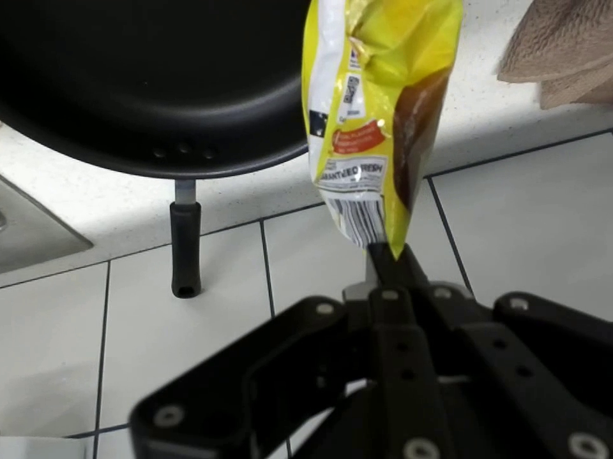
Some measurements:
Is the point at (121, 221) out past 50in from the camera?
=> No
The point at (41, 135) and the tiled wall at (556, 217): which one is nearer to the camera?
=> The point at (41, 135)
Along the viewing direction, how far away is the point at (135, 400)? Roughly is fine.
=> About 19in
